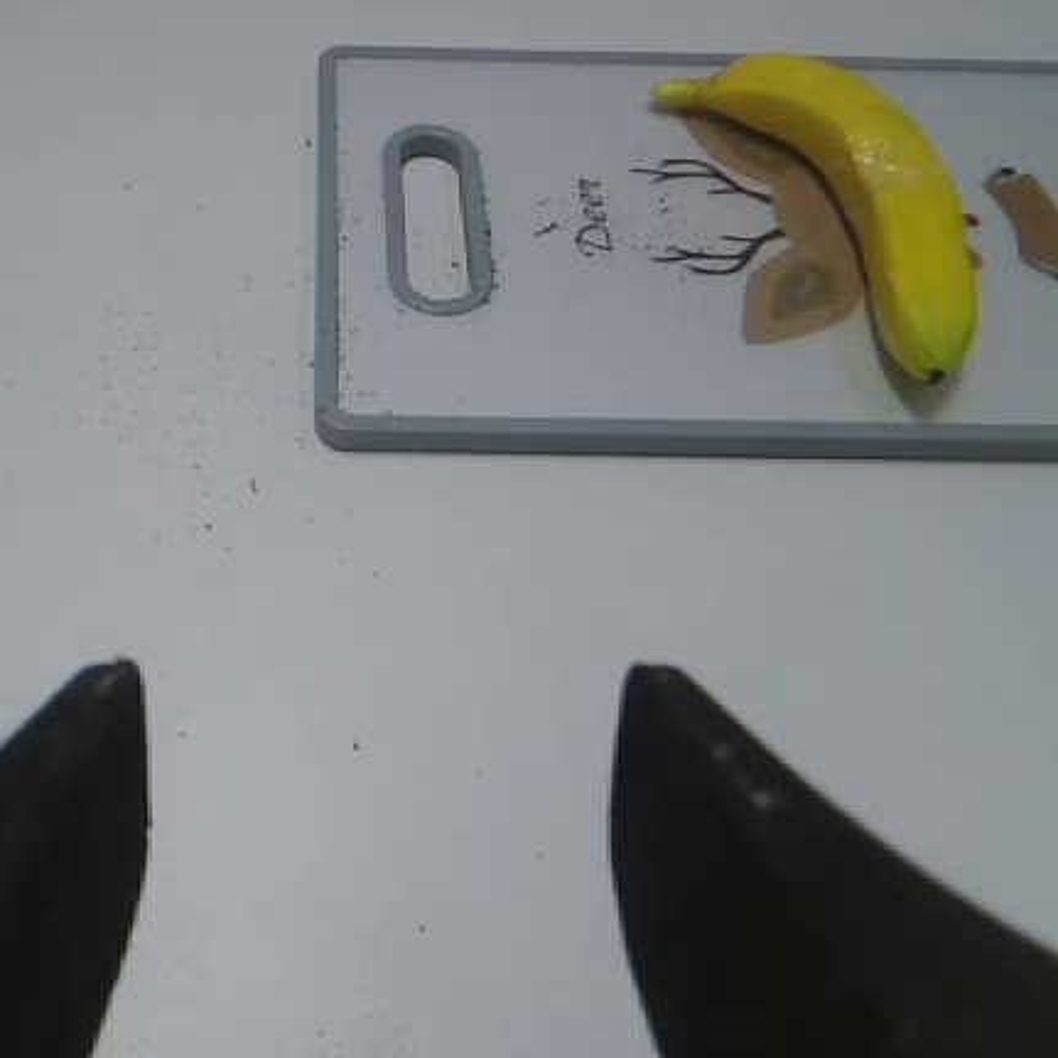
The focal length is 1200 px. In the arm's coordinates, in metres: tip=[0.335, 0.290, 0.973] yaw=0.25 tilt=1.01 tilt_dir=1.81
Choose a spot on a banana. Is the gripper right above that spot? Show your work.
Banana: at (826, 111)
Where the gripper would land: below the image
Error right in the image ≈ 0.183 m
Error up in the image ≈ 0.343 m
Image right, in the arm's axes = (cos(yaw), sin(yaw)) = (cos(0.25), sin(0.25)) = (0.969, 0.247)
Image up, in the arm's axes = (-sin(yaw), cos(yaw)) = (-0.247, 0.969)
Move = error right * image right + error up * image up = 0.183 * (0.969, 0.247) + 0.343 * (-0.247, 0.969) = (0.093, 0.378) m
Target = tip + move = (0.335, 0.290) + (0.093, 0.378) = (0.428, 0.668) m
Length of the move = sqrt(0.093^2 + 0.378^2) = 0.389 m
Lined up (within 0.02 m)? 0.389 >= 0.02, so no
